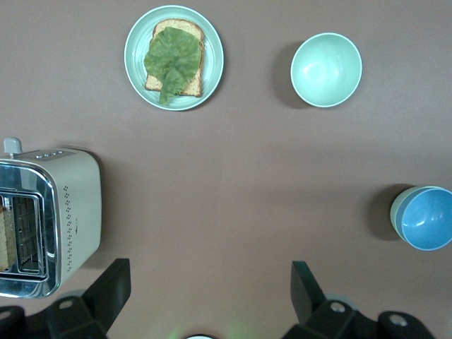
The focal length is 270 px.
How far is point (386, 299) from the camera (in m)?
0.672
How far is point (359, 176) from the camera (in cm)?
61.2
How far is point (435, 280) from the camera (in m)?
0.660
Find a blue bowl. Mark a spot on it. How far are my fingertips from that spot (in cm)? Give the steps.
Where the fingertips would meet: pixel (211, 276), depth ≈ 16.4 cm
Blue bowl: pixel (425, 218), depth ≈ 60.5 cm
Forward = object depth − fingertip depth = 60.5 − 16.4 = 44.1 cm
Right of the fingertips ≈ 45.0 cm
Down from the fingertips ≈ 4.1 cm
Total distance = √(forward² + right² + down²) = √(44.1² + 45.0² + 4.1²) = 63.1 cm
